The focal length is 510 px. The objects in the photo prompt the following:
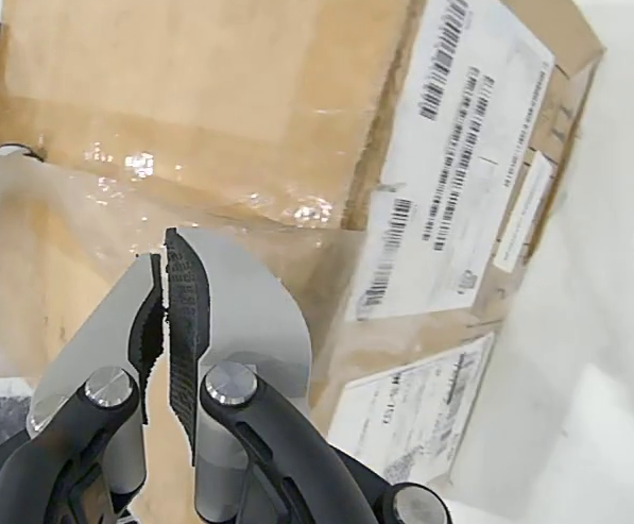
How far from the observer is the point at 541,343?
0.877ft

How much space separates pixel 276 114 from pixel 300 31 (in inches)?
0.98

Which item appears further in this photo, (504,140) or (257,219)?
(504,140)

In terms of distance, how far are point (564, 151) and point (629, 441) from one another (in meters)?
0.13

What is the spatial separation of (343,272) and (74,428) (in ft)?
0.28

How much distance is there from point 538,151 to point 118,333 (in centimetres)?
18.8

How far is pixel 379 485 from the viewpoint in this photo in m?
0.09

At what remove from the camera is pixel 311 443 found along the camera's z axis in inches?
3.08

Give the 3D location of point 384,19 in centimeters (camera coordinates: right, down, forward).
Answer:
(1.6, -6.1, 13.3)

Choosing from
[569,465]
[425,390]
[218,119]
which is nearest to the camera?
[218,119]

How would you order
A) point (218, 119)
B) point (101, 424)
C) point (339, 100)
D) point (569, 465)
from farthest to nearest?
point (569, 465), point (218, 119), point (339, 100), point (101, 424)

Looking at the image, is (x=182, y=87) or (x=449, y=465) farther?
(x=449, y=465)

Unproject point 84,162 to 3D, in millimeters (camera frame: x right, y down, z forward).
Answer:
(-113, -47, 228)

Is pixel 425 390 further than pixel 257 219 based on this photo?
Yes

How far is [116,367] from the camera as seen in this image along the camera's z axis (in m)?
0.09

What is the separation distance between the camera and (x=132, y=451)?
0.08 metres

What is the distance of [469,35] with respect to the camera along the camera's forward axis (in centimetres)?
15.2

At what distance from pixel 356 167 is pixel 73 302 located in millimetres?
159

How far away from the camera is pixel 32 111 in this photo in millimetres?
264

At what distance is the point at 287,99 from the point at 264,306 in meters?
0.08

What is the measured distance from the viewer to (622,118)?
24.6 centimetres

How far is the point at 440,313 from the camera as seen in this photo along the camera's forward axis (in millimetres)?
202

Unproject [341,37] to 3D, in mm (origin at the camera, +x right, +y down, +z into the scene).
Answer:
(6, -61, 141)
